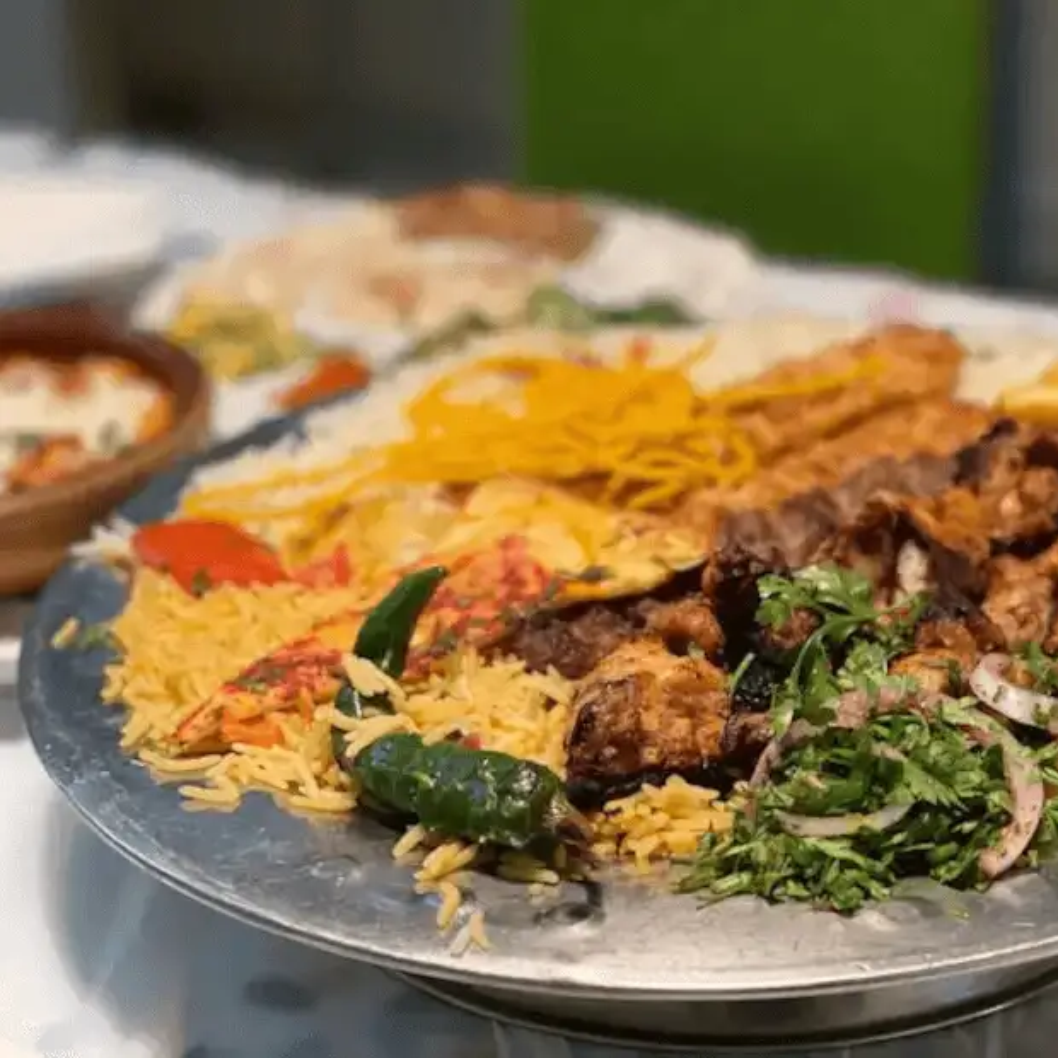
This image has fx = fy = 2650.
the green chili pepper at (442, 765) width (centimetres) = 3.0
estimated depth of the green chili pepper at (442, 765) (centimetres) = 73.0
